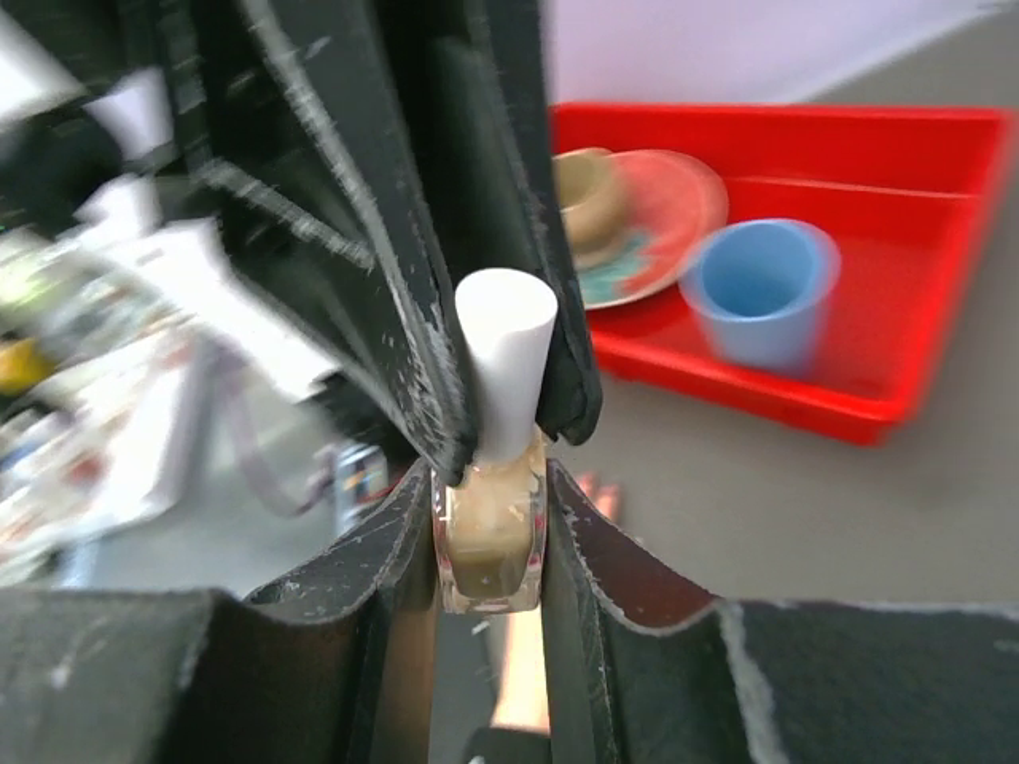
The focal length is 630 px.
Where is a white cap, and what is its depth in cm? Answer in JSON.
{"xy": [505, 366], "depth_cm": 9.2}
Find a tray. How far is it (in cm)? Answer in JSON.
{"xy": [892, 134], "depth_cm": 51.8}
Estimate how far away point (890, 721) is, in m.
0.031
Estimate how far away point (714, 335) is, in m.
0.432
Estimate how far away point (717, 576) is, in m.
0.444
